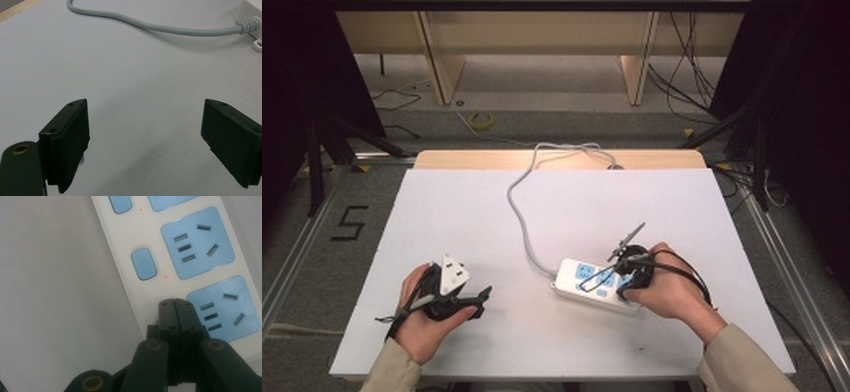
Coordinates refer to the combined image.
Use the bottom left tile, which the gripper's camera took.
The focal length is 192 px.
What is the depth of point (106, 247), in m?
0.140
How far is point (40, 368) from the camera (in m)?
0.144
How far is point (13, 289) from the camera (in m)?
0.144
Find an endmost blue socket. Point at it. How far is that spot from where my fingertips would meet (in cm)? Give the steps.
Where the fingertips would meet: at (172, 312), depth ≈ 11.2 cm
Endmost blue socket: at (223, 310), depth ≈ 10.8 cm
Forward = object depth - fingertip depth = 10.8 - 11.2 = -0.4 cm
Right of the fingertips ≈ 2.9 cm
Down from the fingertips ≈ -0.1 cm
Total distance = √(forward² + right² + down²) = √((-0.4)² + 2.9² + (-0.1)²) = 2.9 cm
